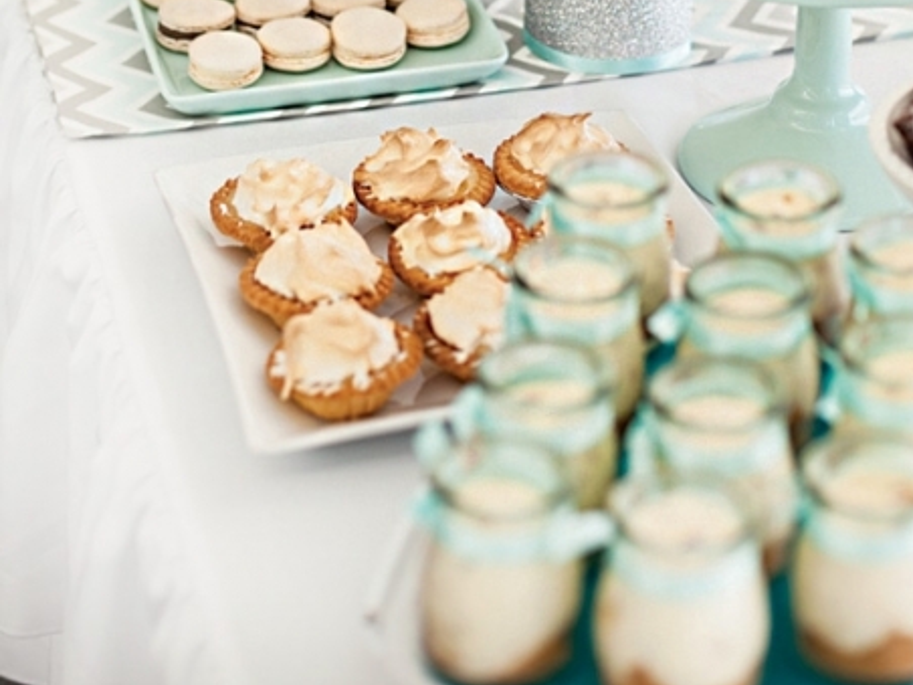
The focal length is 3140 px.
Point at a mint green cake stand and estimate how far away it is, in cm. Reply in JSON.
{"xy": [821, 29], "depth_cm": 169.0}
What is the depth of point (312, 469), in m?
1.463
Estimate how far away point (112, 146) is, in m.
1.719
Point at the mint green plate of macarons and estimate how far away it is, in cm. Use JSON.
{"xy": [332, 71], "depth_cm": 178.0}
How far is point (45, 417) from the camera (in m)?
1.651
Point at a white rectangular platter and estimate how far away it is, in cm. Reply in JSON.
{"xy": [261, 334], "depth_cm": 152.5}
